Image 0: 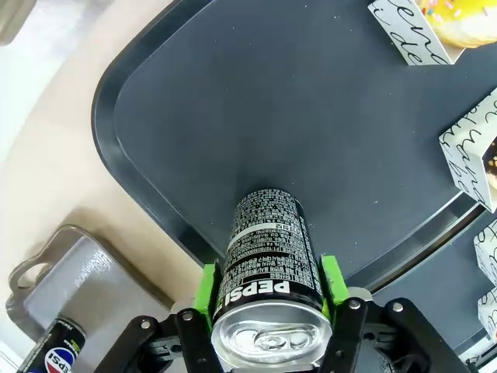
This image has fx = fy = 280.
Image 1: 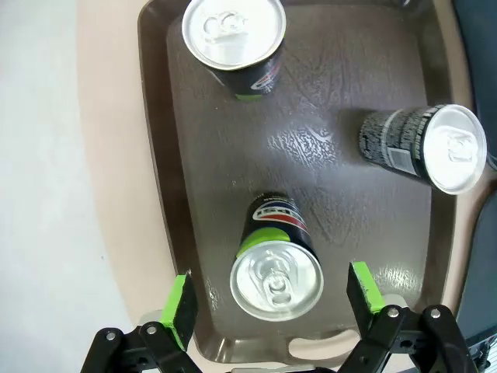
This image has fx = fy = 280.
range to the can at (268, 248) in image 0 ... 5 inches
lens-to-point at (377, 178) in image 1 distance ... 10 inches
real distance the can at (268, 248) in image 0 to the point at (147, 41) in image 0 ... 6 inches
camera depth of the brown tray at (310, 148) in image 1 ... 10 inches
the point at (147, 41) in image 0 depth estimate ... 6 inches
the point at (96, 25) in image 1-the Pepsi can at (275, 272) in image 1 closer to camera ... the Pepsi can at (275, 272) in image 1
